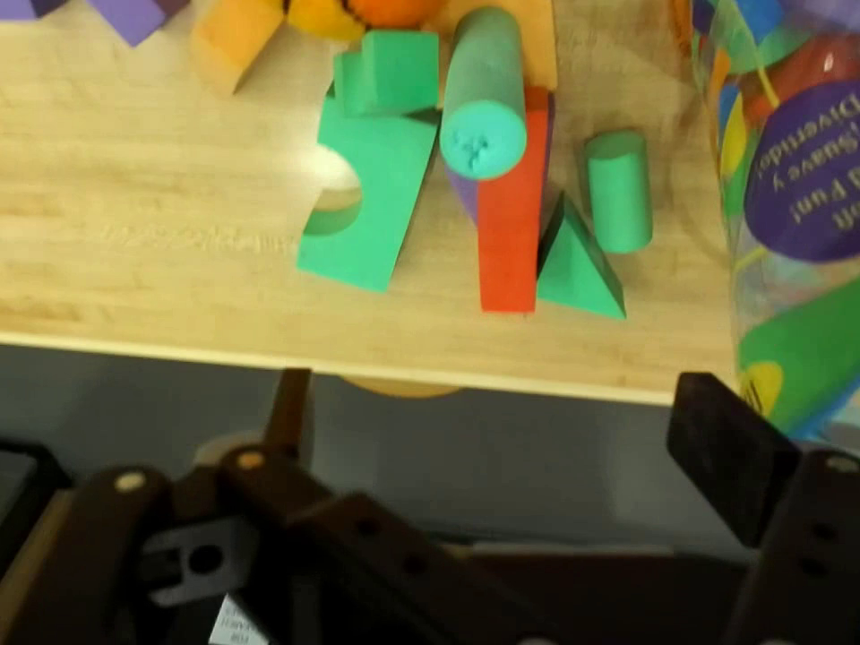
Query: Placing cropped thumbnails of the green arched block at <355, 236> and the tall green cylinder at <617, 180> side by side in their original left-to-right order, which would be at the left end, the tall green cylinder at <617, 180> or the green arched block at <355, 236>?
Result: the green arched block
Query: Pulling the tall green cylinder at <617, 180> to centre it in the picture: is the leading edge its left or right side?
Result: left
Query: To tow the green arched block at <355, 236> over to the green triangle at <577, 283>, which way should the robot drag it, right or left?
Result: right
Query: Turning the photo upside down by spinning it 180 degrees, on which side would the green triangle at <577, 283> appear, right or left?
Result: left
